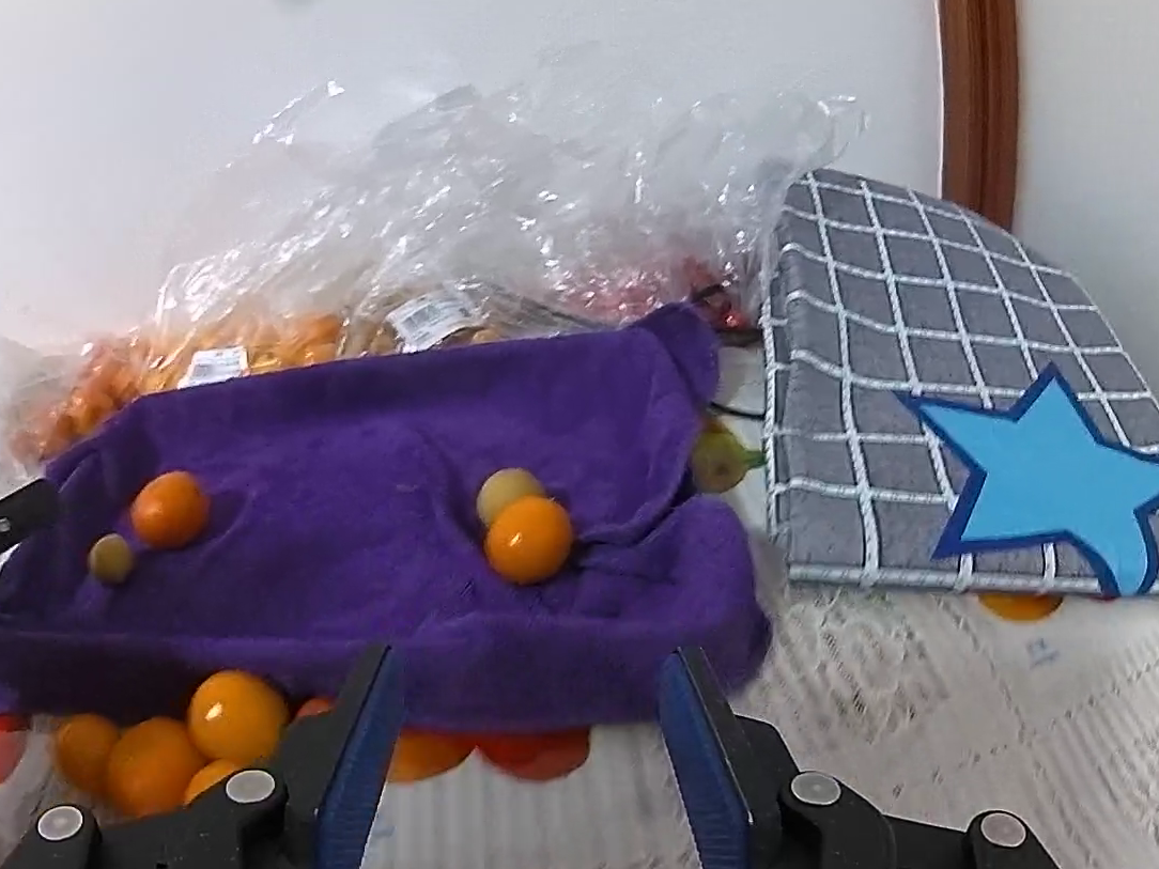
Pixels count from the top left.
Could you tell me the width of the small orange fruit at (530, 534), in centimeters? 3.0 centimeters
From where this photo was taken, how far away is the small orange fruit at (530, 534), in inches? 9.5 inches
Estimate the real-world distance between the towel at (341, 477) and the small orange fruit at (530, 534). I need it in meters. 0.132 meters
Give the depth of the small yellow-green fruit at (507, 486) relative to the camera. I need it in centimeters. 26.8 centimeters
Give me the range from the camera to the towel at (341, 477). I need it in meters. 0.328 meters
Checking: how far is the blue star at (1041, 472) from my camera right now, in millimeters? 230 millimeters
